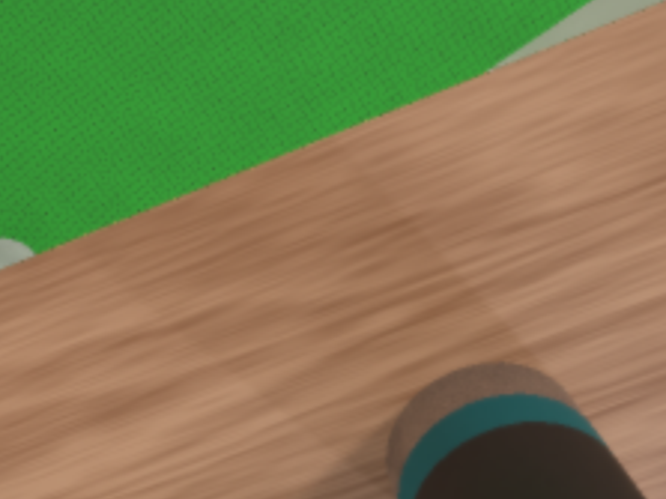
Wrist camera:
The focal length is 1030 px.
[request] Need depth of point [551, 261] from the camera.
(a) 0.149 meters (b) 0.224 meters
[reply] b
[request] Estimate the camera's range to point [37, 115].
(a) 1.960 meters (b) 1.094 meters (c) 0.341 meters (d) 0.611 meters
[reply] b
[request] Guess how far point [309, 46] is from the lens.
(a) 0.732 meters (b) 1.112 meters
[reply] b
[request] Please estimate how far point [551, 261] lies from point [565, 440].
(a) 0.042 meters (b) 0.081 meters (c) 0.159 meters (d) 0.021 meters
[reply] a
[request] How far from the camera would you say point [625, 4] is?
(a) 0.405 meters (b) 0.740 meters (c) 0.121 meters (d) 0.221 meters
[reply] d
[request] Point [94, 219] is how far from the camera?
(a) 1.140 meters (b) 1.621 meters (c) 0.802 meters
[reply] a
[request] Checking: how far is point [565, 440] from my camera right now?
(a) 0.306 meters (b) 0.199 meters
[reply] b
